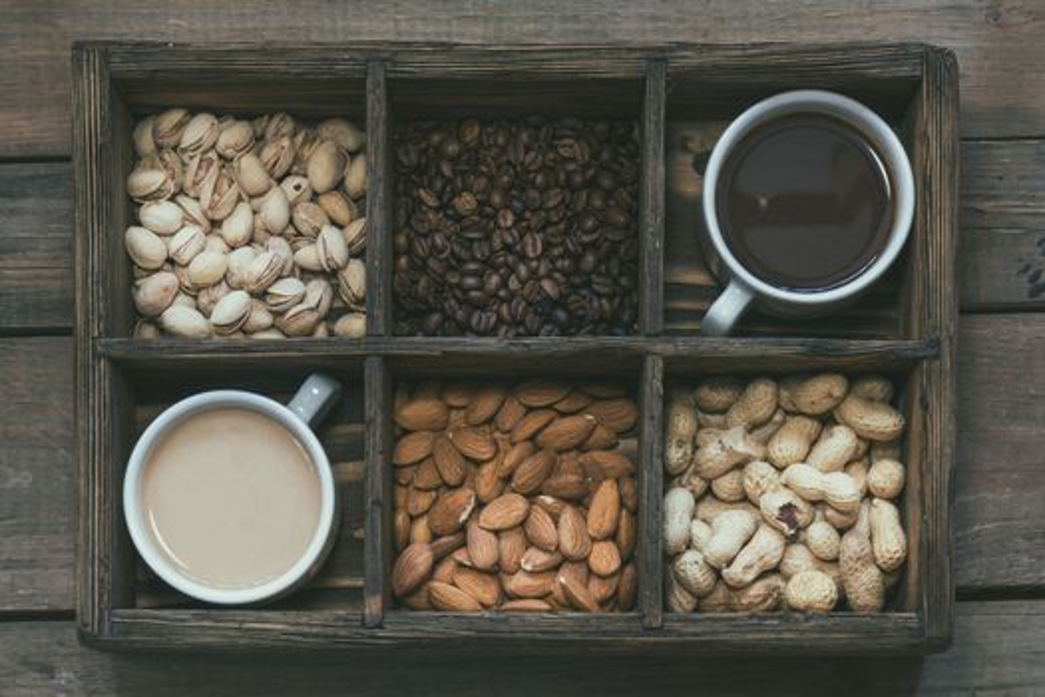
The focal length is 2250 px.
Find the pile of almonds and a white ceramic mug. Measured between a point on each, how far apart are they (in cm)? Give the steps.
Pile of almonds: pixel (516, 496), depth: about 96.4 cm
White ceramic mug: pixel (763, 289), depth: about 93.3 cm
Offset across the image: about 13.5 cm
Depth offset = 96.4 - 93.3 = 3.1 cm
Total distance = sqrt(offset across the image^2 + depth offset^2) = sqrt(13.5^2 + 3.1^2) = 13.9 cm
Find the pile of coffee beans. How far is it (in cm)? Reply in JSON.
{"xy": [516, 228], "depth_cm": 97.1}
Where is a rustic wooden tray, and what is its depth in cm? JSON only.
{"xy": [385, 361], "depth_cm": 93.7}
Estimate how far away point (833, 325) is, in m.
0.974
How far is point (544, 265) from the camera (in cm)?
96.6
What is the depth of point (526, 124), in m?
0.984
